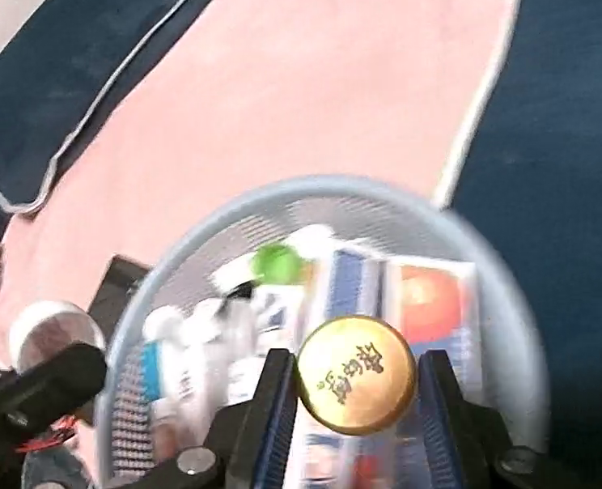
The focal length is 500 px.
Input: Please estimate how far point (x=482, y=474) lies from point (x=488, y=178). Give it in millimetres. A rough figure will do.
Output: Approximately 209 millimeters.
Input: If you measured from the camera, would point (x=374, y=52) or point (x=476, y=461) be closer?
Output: Point (x=476, y=461).
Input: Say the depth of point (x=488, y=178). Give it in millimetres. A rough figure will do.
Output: Approximately 256 millimeters.
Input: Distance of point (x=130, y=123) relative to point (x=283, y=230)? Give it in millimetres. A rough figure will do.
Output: Approximately 329 millimeters.
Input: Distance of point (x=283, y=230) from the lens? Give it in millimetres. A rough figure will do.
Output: Approximately 239 millimeters.
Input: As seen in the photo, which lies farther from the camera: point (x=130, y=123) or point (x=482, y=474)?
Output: Point (x=130, y=123).
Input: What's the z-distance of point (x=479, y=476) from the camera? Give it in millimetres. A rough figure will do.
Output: Approximately 74 millimeters.
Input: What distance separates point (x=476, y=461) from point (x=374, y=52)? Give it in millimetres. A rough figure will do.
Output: Approximately 333 millimeters.
